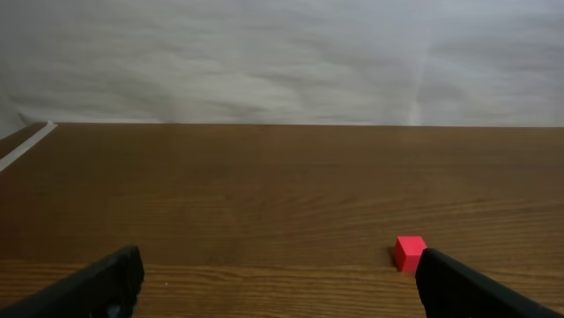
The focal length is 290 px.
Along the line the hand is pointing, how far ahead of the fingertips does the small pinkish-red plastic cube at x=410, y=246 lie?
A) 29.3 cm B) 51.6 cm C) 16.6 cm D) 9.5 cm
C
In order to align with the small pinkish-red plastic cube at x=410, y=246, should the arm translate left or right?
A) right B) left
A
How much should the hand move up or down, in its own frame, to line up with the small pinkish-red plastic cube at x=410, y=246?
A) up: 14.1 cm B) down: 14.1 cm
B
